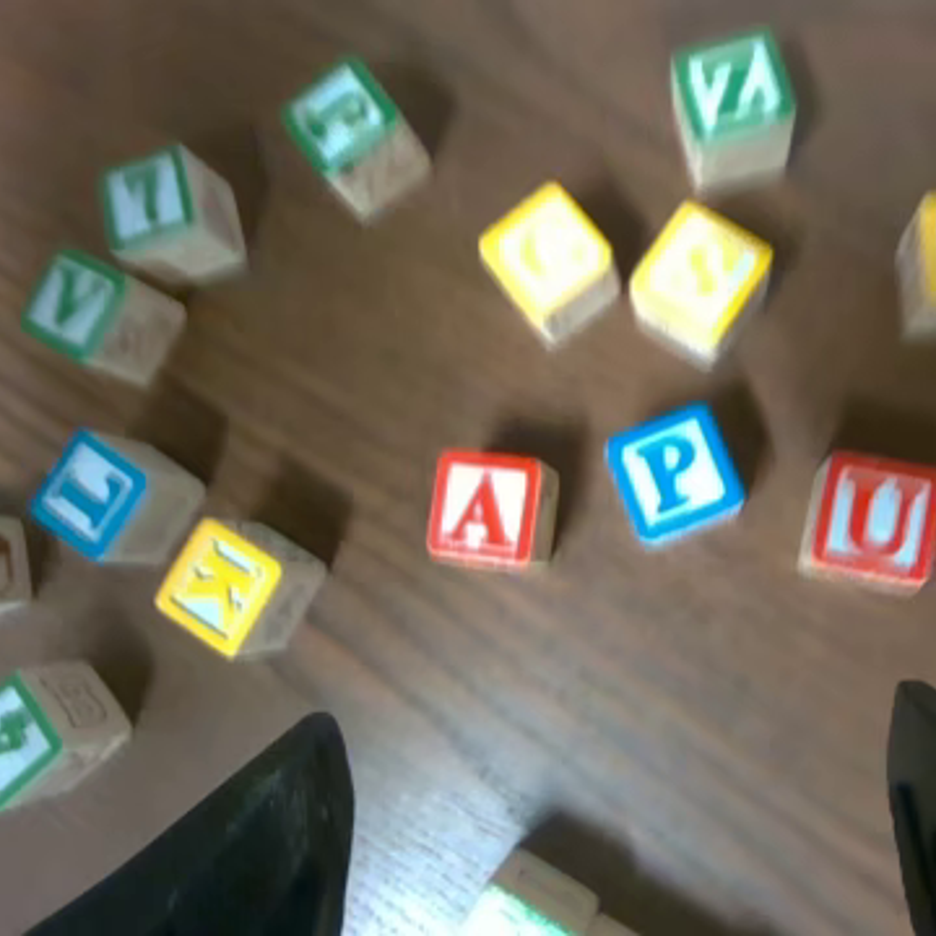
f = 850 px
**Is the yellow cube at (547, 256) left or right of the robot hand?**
Left

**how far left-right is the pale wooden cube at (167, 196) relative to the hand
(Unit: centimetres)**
Left 13.5 centimetres

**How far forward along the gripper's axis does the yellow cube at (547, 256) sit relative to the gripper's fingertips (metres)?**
0.173 metres

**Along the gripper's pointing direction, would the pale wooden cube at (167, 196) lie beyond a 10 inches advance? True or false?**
False

